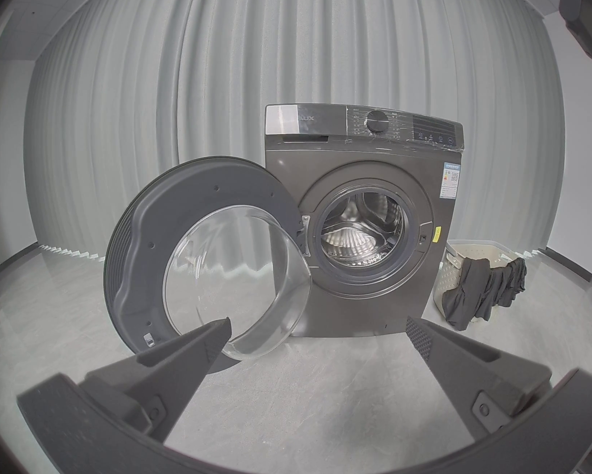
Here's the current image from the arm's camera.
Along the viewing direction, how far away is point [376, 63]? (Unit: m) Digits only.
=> 0.727
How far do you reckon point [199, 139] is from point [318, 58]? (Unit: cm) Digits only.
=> 78.5
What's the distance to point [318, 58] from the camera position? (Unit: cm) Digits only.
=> 71.8
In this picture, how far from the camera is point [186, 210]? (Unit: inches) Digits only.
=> 10.3
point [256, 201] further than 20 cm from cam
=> yep
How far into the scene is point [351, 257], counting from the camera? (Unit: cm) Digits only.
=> 76.1
